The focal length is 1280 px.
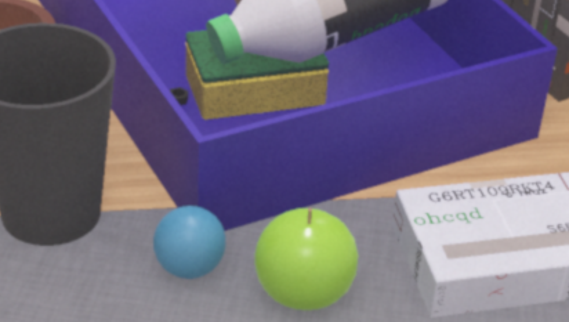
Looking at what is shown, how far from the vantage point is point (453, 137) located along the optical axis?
33.40 inches

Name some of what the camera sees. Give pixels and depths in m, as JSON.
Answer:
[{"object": "cup", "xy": [49, 140], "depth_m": 0.720}]

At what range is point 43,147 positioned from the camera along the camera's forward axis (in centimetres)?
72.3

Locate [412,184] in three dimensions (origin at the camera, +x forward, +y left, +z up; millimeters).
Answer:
(844, -85, -16)

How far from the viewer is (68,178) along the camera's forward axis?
74.7cm

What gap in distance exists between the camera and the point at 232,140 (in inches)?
29.80

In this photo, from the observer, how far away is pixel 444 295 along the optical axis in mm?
737

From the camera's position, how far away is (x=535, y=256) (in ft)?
2.457

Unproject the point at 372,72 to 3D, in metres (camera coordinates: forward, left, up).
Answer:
(0.940, -0.065, 0.065)

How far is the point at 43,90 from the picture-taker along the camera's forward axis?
2.591 feet

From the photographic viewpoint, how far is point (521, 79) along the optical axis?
2.776ft
